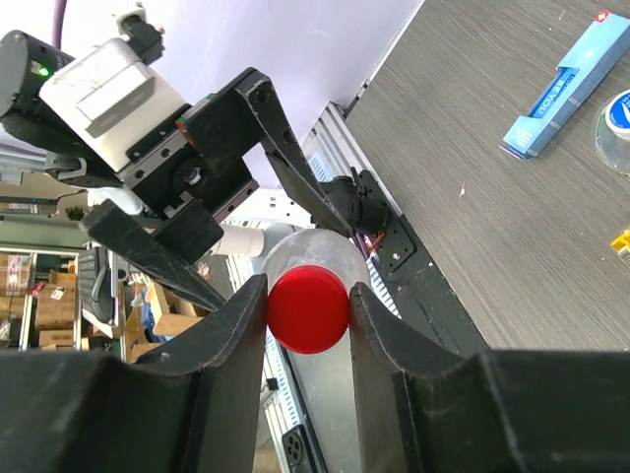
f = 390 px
Query: Please report the distance between the lens and the spot at column 264, row 422. Measure in metres. Answer in JSON.
Result: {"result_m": 0.920}
Query: The spot at column 73, row 276 is it farther from camera than the spot at column 417, row 277? Answer in JSON.
Result: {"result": true}
Query: Of the spot at column 458, row 273 and the spot at column 368, row 303, which sits deeper in the scene? Answer in JSON.
Result: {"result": "spot at column 458, row 273"}
Query: Could you estimate how far the spot at column 433, row 221 is from the camera, in metres? Answer in JSON.
Result: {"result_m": 0.599}
Query: Please determine how far apart the spot at column 368, row 303 and the spot at column 264, row 422 are. Measure in metres. Answer in JSON.
Result: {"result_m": 0.926}
Query: please estimate depth for the spot at column 298, row 99
Measure in metres. Answer in JSON.
Result: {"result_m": 0.819}
